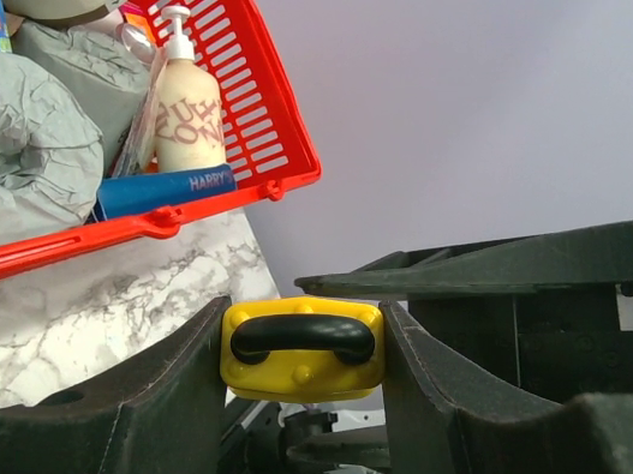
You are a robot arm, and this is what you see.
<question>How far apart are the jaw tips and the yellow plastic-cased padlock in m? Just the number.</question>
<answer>0.030</answer>
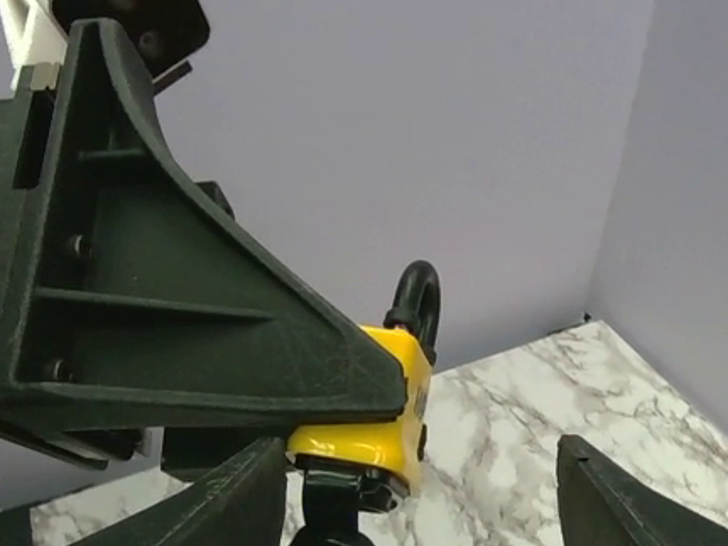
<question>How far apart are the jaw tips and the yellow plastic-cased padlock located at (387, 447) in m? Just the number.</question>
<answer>0.008</answer>
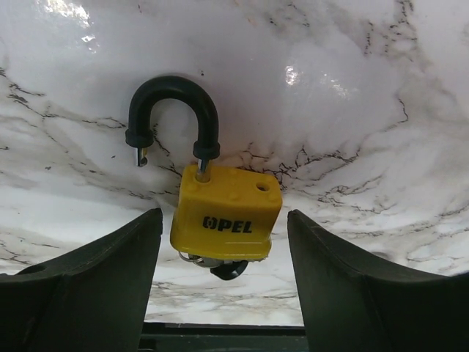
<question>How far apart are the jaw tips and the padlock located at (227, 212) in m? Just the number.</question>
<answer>0.031</answer>
